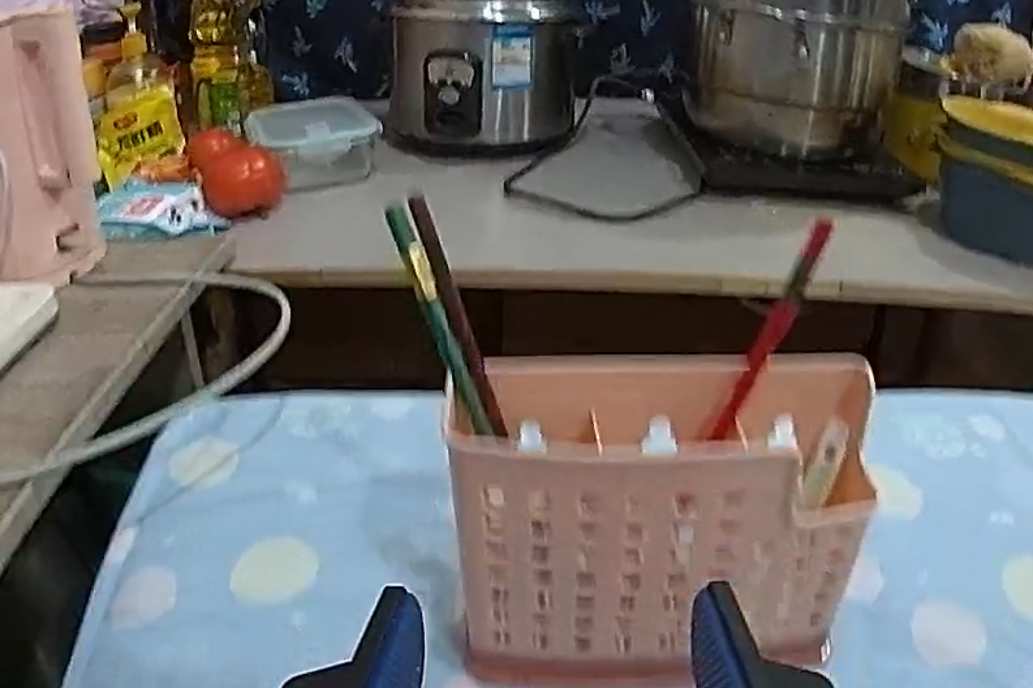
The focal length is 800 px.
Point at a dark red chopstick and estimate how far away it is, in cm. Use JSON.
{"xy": [787, 304], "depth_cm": 33.8}
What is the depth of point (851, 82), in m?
0.814
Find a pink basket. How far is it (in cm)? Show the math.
Location: (592, 538)
Edges: (456, 522), (872, 515)
Apparent size = √((872 - 456)² + (522 - 515)²) = 416 px
Physical size ≈ 17.7 cm
Depth = focal length × physical size / apparent size = 800 × 17.7 / 416 = 34.0 cm
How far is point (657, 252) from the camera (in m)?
0.744
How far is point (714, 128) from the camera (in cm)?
89.9
